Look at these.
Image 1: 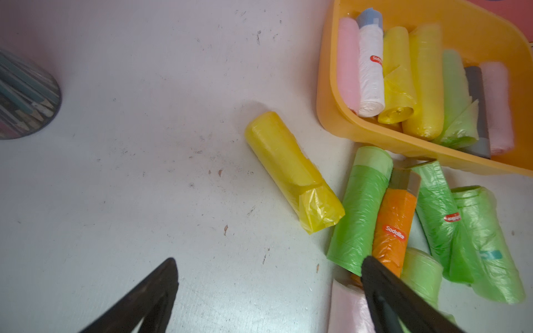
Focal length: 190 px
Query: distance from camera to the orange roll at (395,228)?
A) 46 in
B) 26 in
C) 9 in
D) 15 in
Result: C) 9 in
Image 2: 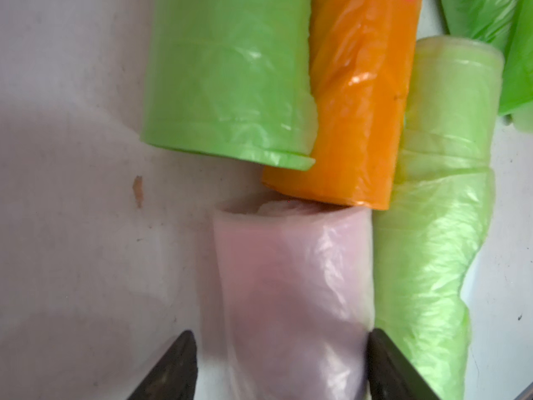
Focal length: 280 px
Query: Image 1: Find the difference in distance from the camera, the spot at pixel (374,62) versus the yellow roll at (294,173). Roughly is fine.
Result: 2 in.
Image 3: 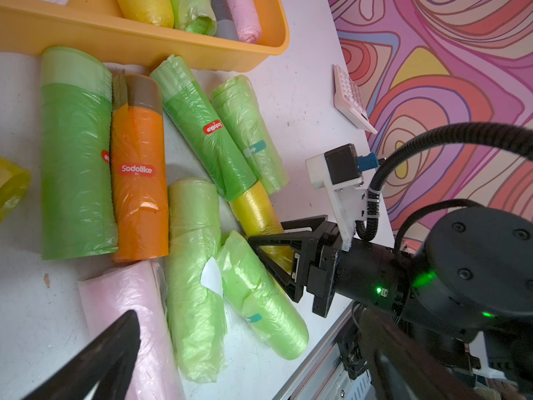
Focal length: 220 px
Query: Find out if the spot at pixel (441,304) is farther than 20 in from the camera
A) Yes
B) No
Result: B) No
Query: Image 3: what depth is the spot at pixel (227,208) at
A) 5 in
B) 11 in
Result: B) 11 in
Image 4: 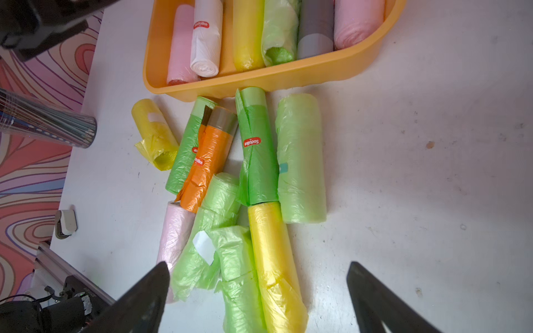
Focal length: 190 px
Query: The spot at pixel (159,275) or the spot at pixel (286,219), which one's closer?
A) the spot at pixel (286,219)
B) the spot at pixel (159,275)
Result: B) the spot at pixel (159,275)
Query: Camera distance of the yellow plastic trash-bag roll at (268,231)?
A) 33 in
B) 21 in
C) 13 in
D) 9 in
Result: D) 9 in
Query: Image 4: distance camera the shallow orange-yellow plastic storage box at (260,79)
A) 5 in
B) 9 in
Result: B) 9 in
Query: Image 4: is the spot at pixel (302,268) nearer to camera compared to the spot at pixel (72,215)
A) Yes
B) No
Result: A) Yes
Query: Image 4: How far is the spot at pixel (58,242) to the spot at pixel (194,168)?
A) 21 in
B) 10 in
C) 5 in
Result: A) 21 in
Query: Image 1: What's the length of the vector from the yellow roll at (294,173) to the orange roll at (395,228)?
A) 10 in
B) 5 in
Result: B) 5 in
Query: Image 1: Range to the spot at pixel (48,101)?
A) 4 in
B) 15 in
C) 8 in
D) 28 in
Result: C) 8 in
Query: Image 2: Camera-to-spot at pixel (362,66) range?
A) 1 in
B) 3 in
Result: B) 3 in
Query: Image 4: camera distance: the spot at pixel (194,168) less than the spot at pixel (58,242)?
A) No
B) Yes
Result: B) Yes
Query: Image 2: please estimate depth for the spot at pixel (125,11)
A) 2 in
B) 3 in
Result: B) 3 in
